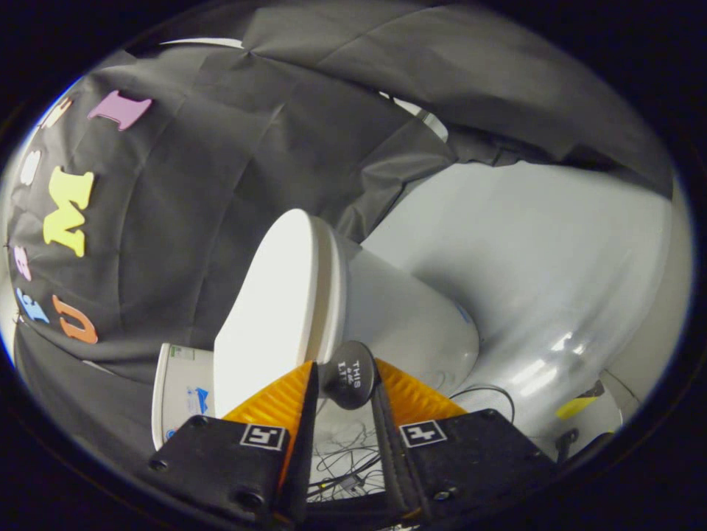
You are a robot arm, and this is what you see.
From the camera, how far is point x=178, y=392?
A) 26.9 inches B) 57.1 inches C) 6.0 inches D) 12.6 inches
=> D)
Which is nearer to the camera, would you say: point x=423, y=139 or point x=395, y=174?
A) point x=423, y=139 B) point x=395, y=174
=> A)
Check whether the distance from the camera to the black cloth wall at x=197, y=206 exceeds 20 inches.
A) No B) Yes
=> B)
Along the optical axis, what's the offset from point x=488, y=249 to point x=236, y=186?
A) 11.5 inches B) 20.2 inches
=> A)
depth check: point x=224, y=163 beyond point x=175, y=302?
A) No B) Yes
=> A)
